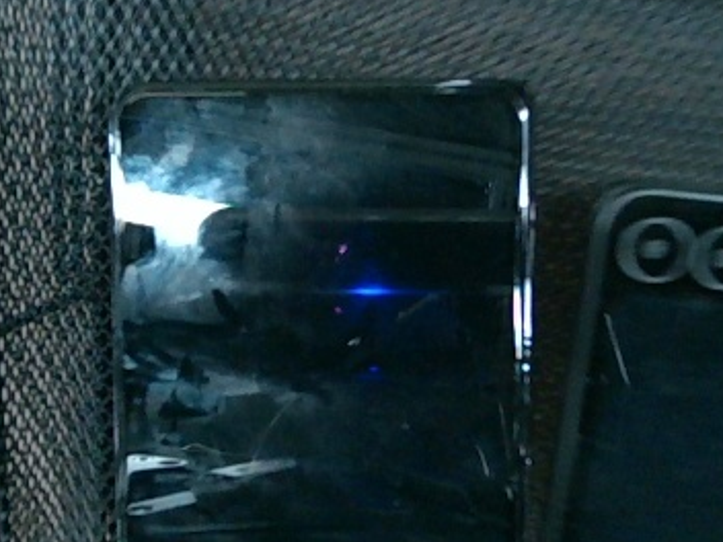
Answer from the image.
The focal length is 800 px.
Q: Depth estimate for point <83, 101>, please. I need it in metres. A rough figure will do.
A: 0.20 metres
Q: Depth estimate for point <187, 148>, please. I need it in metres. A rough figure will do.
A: 0.14 metres
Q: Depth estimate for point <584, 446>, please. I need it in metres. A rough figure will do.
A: 0.15 metres
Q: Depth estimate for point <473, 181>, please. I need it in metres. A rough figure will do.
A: 0.13 metres
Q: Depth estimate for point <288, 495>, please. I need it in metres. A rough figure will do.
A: 0.14 metres
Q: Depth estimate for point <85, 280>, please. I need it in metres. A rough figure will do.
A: 0.21 metres
